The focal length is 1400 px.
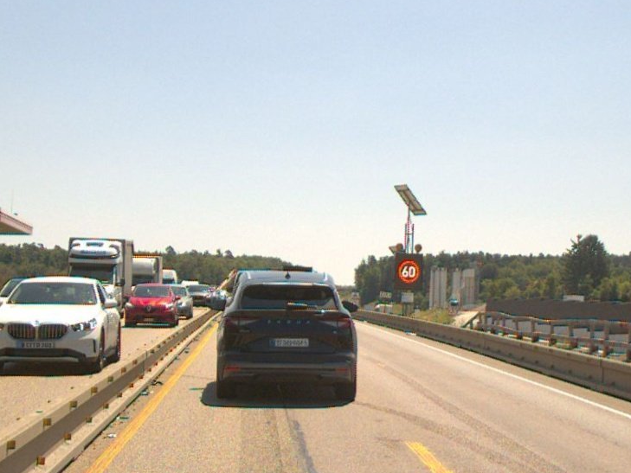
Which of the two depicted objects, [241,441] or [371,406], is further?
[371,406]

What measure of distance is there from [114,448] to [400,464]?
2689 millimetres

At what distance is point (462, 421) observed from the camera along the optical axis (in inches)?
615

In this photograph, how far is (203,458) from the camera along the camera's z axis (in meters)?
12.0

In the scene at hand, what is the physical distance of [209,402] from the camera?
57.4ft

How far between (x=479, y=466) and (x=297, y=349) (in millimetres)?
5415

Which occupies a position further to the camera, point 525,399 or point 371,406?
point 525,399

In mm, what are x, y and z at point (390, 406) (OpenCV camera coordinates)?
(926, 2004, 17230)

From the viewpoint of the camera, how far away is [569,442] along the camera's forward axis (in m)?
13.7

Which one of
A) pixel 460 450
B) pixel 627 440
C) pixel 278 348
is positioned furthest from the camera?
pixel 278 348

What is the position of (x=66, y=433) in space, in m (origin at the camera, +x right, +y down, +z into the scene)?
(-2.06, 1.56, 11.49)

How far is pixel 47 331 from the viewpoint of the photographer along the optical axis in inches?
891

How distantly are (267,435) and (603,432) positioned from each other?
3624mm

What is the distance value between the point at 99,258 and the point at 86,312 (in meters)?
33.7

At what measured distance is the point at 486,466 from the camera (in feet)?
38.4

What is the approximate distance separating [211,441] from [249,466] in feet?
5.94

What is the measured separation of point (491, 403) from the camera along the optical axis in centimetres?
1817

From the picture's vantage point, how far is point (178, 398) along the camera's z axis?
18.1 m

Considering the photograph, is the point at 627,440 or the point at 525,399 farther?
the point at 525,399

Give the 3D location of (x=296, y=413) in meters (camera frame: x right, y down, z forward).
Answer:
(-0.22, 1.98, 16.27)

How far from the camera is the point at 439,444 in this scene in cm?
1334

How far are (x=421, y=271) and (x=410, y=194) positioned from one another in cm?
360

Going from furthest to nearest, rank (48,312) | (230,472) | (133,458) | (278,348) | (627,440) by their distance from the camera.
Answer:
(48,312), (278,348), (627,440), (133,458), (230,472)
